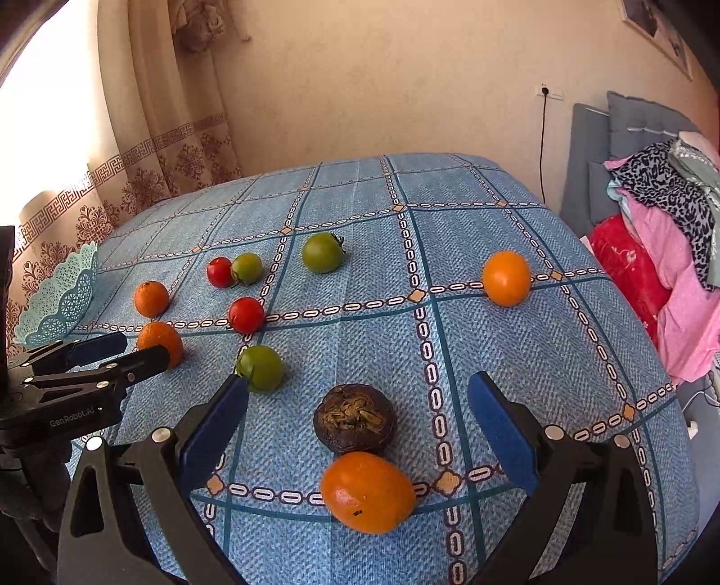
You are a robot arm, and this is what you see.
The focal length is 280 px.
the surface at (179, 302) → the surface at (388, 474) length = 249 millimetres
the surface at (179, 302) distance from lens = 238 millimetres
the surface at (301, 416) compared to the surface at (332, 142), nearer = the surface at (301, 416)
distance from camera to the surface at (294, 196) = 374 millimetres
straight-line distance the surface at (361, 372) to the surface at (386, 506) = 87 millimetres
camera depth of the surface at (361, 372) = 163 millimetres
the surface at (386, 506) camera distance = 84 millimetres
